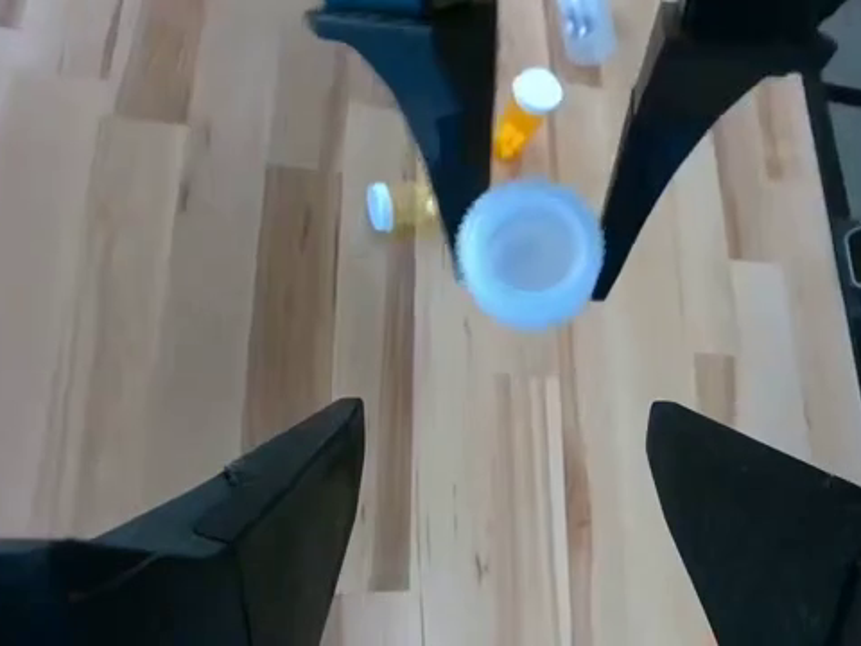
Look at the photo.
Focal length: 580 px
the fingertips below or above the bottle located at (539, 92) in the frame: below
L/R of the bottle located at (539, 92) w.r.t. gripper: right
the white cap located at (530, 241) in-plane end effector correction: right: 0.4 cm, up: 3.0 cm
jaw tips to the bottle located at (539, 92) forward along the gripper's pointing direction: 25.4 cm
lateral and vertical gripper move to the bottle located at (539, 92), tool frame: right: 3.1 cm, up: 6.8 cm
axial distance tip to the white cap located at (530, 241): 2.8 cm
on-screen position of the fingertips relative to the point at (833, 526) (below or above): above
